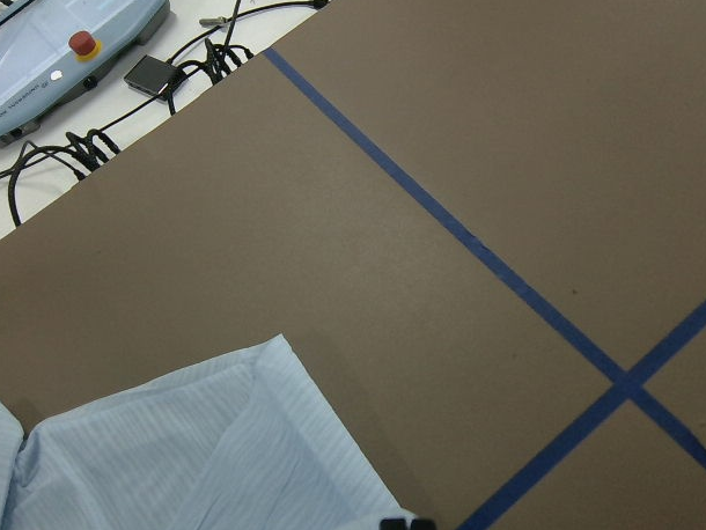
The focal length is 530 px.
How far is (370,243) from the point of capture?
0.37 m

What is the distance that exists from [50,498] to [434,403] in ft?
0.82

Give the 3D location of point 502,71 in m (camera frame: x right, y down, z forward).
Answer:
(0.118, -0.152, 0.417)

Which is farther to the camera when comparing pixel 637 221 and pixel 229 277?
pixel 229 277

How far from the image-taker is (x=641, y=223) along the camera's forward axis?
336mm

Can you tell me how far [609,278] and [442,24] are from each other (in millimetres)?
262

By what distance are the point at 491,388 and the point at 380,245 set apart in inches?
4.77

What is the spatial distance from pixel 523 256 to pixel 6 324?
0.39 metres

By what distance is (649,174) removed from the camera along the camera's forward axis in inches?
13.79

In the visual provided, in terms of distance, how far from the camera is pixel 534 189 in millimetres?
364

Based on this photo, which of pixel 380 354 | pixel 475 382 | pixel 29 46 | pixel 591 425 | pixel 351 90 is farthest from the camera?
pixel 29 46

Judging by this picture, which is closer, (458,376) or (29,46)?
(458,376)

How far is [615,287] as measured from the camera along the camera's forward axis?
0.32 metres

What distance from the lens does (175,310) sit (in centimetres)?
38.6

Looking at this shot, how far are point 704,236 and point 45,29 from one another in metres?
0.81

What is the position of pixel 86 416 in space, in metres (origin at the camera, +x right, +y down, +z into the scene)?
(-0.179, 0.102, 0.363)

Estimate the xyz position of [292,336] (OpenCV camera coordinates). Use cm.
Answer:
(-4.0, 4.7, 35.6)

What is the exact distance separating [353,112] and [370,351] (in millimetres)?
201

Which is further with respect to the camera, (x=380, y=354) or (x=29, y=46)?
(x=29, y=46)

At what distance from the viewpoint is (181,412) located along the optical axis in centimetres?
34.8

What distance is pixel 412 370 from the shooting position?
0.33 meters

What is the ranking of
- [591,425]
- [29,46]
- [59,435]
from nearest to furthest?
[591,425], [59,435], [29,46]

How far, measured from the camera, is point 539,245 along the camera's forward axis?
345 mm
